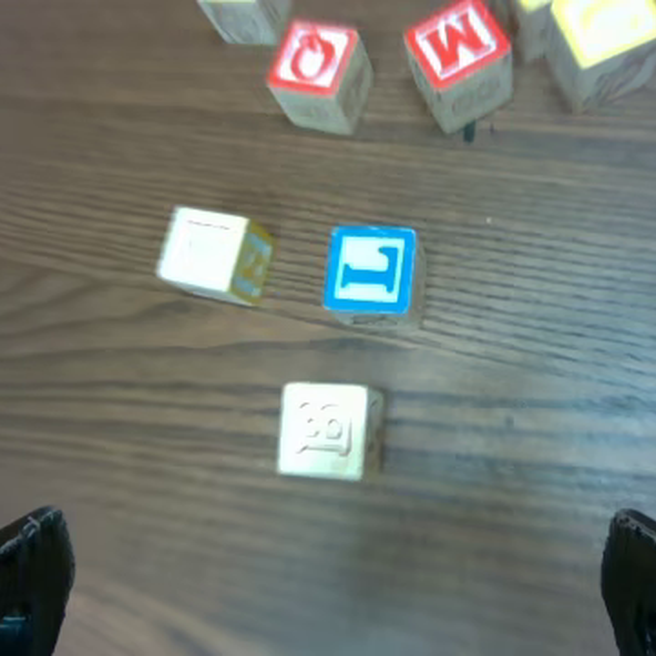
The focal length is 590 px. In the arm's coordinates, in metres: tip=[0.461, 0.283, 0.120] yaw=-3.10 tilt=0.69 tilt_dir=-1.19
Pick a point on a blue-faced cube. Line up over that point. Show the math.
Blue-faced cube: at (372, 294)
Going straight down, the gripper lands at: (424, 494)
Gap right in the image ≈ -0.012 m
Gap up in the image ≈ 0.067 m
Image right, in the arm's axes = (cos(yaw), sin(yaw)) = (cos(-3.10), sin(-3.10)) = (-0.999, -0.042)
Image up, in the arm's axes = (-sin(yaw), cos(yaw)) = (0.042, -0.999)
Move = gap right × image right + gap up × image up = -0.012 × (-0.999, -0.042) + 0.067 × (0.042, -0.999) = (0.015, -0.066) m
Target = tip + move = (0.461, 0.283) + (0.015, -0.066) = (0.476, 0.217) m
Length of the move = √(0.015² + (-0.066)²) = 0.068 m
Already lined up (within 0.02 m)? 0.068 ≥ 0.02, so no
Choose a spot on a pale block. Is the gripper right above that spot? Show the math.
Pale block: at (332, 412)
Going straight down, the gripper lands at: (424, 494)
Gap right in the image ≈ -0.027 m
Gap up in the image ≈ 0.028 m
Image right, in the arm's axes = (cos(yaw), sin(yaw)) = (cos(-3.10), sin(-3.10)) = (-0.999, -0.042)
Image up, in the arm's axes = (-sin(yaw), cos(yaw)) = (0.042, -0.999)
Move = gap right × image right + gap up × image up = -0.027 × (-0.999, -0.042) + 0.028 × (0.042, -0.999) = (0.028, -0.027) m
Target = tip + move = (0.461, 0.283) + (0.028, -0.027) = (0.489, 0.256) m
Length of the move = √(0.028² + (-0.027)²) = 0.039 m
Lined up (within 0.02 m)? 0.039 ≥ 0.02, so no
